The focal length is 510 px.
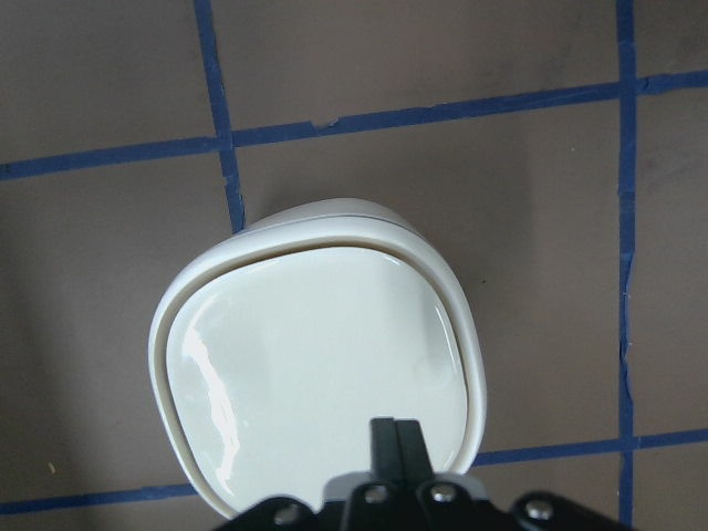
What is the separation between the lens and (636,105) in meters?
0.304

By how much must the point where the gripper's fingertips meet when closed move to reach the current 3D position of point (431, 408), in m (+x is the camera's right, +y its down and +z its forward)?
(0.018, -0.002, 0.041)

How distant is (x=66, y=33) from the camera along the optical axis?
29.6cm

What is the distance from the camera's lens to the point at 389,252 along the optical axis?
0.189 metres

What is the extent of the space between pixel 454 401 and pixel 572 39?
0.734 ft

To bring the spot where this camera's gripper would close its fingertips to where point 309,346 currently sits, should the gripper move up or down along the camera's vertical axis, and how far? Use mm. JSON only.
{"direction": "up", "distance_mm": 27}

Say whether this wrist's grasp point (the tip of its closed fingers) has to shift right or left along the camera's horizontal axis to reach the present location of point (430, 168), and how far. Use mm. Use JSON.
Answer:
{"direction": "right", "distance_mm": 34}

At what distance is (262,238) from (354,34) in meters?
0.164

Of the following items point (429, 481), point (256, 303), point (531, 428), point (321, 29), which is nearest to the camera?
point (429, 481)

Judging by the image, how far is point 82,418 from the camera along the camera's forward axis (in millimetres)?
357

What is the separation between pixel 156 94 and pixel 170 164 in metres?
0.041

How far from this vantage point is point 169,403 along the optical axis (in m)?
0.202

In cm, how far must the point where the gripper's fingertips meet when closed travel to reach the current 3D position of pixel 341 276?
6.3

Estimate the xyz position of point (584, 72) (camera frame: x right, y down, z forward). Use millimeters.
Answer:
(133, -113, 300)

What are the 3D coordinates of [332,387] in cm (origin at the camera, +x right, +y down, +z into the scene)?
(-0.9, 4.7, 20.0)

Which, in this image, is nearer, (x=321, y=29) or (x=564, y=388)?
(x=321, y=29)

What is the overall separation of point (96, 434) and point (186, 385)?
0.209 meters

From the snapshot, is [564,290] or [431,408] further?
[564,290]

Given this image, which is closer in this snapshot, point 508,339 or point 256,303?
point 256,303

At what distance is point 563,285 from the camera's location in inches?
12.99

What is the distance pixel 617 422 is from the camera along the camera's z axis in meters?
0.352

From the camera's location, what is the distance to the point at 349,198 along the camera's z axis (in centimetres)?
29.9

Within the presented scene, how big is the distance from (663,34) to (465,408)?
25.0cm

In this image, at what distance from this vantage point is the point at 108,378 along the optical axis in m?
0.349

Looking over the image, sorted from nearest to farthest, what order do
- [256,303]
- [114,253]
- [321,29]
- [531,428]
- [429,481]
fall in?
[429,481]
[256,303]
[321,29]
[114,253]
[531,428]

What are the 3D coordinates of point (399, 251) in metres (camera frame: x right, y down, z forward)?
(0.016, -0.005, 0.188)

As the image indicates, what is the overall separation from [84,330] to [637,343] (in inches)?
14.40
